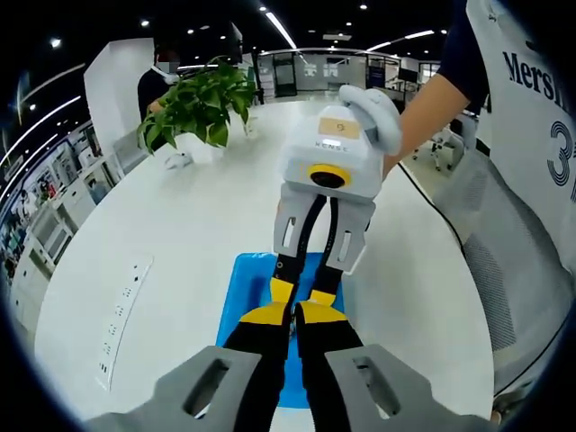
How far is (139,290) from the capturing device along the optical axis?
235 millimetres

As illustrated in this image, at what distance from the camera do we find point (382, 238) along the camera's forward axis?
28.8cm

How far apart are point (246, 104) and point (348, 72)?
6.321 metres

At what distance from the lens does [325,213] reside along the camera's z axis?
346 mm

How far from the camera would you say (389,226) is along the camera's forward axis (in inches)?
12.03

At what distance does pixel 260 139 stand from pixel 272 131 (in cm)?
10.1

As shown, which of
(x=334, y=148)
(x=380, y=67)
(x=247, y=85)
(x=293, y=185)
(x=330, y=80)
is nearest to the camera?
(x=334, y=148)

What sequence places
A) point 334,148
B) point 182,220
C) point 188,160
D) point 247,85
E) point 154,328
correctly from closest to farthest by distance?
point 334,148
point 154,328
point 182,220
point 247,85
point 188,160

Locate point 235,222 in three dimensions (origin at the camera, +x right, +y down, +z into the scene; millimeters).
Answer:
(-105, 10, 346)

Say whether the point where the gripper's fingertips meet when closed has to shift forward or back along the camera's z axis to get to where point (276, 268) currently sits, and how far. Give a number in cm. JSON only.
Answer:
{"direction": "forward", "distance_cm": 4.6}

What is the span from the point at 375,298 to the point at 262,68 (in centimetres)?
708.3

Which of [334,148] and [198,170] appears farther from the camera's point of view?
[198,170]

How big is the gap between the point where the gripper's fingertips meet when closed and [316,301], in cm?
3.9

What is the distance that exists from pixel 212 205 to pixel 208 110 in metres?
0.278

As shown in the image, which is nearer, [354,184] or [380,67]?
[354,184]

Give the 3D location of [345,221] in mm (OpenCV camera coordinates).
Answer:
(46, 4, 159)

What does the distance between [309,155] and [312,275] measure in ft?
0.558

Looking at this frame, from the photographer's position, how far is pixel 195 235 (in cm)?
32.9

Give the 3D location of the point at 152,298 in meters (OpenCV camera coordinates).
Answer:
(-0.225, 0.131, 0.226)

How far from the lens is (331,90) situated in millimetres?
5202

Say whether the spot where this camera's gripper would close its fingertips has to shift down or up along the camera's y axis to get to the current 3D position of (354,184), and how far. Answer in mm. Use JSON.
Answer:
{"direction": "up", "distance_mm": 81}

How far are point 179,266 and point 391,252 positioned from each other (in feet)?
1.137

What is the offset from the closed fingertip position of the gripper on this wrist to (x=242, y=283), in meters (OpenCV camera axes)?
(-0.063, 0.023, 0.102)

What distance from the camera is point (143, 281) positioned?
24.9 cm

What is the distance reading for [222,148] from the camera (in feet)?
1.932

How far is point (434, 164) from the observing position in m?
1.959

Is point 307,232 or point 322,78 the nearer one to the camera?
point 307,232
